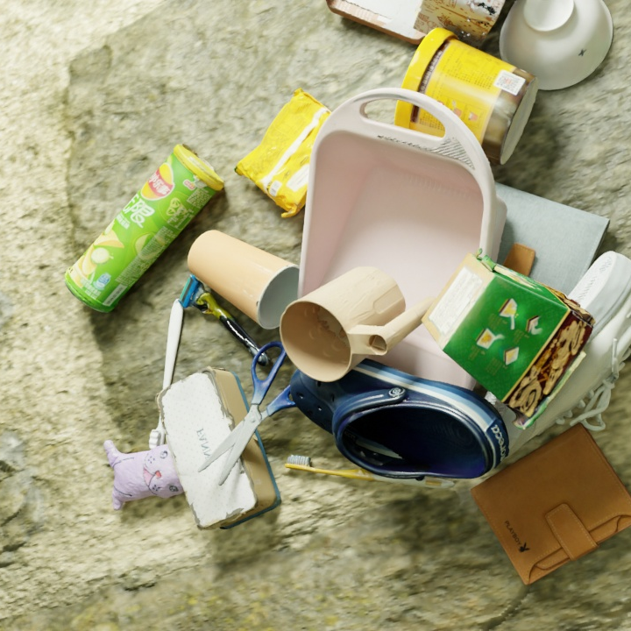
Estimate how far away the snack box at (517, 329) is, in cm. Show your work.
Opposite edges: (445, 285), (567, 378)
True size parallel to the image plane ≈ 13.6 cm
Size in the image = √((567 - 445)² + (378 - 285)²) = 153 px
Focal length ≈ 800 px
Distance = focal length · true size / size in the image = 800 · 13.6 / 153 = 71.1 cm
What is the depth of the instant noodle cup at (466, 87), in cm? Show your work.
Opposite edges: (406, 72), (527, 121)
True size parallel to the image plane ≈ 13.4 cm
Size in the image = √((527 - 406)² + (121 - 72)²) = 131 px
Distance = focal length · true size / size in the image = 800 · 13.4 / 131 = 81.8 cm
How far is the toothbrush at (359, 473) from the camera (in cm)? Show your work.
Opposite edges: (286, 460), (452, 487)
True size parallel to the image plane ≈ 17.8 cm
Size in the image = √((452 - 286)² + (487 - 460)²) = 168 px
Distance = focal length · true size / size in the image = 800 · 17.8 / 168 = 84.8 cm
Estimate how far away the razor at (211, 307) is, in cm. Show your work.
Opposite edges: (183, 286), (267, 365)
True size parallel to the image plane ≈ 13.3 cm
Size in the image = √((267 - 183)² + (365 - 286)²) = 115 px
Distance = focal length · true size / size in the image = 800 · 13.3 / 115 = 92.5 cm
